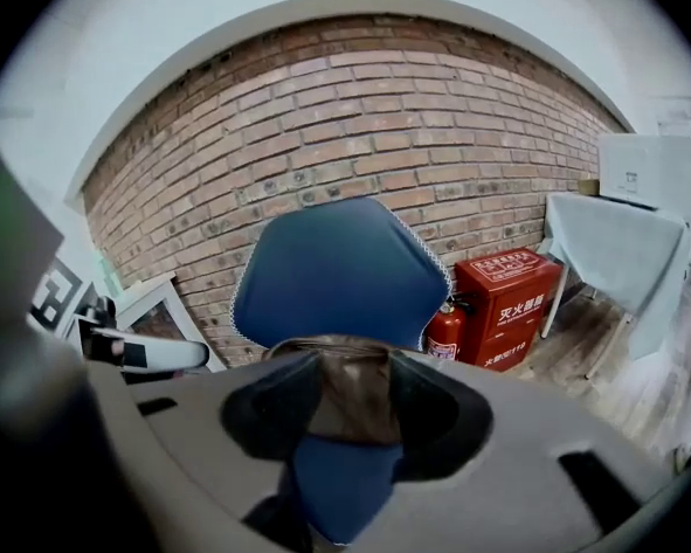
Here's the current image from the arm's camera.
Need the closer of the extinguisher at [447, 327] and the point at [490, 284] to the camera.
The point at [490, 284]
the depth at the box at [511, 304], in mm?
429 millimetres
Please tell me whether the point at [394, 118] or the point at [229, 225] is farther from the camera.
The point at [229, 225]
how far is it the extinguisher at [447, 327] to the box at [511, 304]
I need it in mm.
226 millimetres
